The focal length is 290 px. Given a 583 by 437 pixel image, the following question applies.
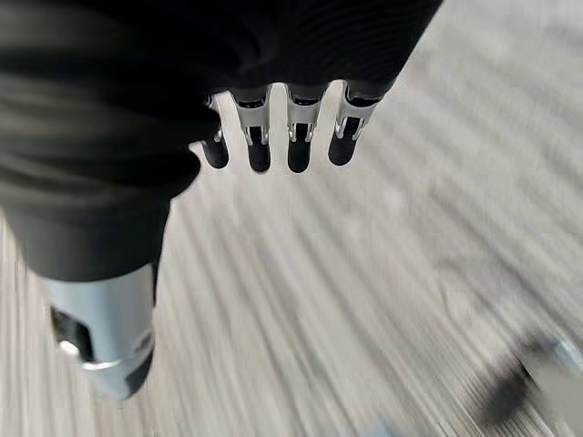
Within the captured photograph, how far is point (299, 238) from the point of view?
0.725 m

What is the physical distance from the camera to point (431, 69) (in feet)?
2.319

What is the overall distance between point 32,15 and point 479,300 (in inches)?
26.63

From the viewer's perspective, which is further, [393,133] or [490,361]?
[393,133]

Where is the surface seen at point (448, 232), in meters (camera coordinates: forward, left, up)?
(0.599, -0.352, -0.001)

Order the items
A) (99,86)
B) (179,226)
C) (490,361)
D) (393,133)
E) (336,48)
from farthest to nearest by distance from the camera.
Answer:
(179,226) → (393,133) → (490,361) → (336,48) → (99,86)

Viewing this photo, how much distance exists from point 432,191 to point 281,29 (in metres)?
0.663

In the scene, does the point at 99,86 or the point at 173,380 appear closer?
the point at 99,86

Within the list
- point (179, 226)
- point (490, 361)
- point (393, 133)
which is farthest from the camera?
point (179, 226)

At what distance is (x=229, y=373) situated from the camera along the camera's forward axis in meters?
0.721

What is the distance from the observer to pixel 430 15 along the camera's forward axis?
72mm

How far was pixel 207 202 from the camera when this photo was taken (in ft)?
2.867

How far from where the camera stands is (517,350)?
50.8cm

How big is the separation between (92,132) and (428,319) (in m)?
0.647

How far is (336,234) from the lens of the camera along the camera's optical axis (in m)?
0.688

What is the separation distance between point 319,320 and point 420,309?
211 millimetres

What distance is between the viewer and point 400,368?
57.2 cm

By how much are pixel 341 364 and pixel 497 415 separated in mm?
275

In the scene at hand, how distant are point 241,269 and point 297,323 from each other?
0.680 feet

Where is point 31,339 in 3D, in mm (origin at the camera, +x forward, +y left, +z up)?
(1069, 915, -397)

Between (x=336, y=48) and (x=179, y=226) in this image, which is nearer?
(x=336, y=48)

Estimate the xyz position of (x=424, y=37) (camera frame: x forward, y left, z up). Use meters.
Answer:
(0.732, -0.371, 0.492)

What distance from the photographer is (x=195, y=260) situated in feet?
2.766
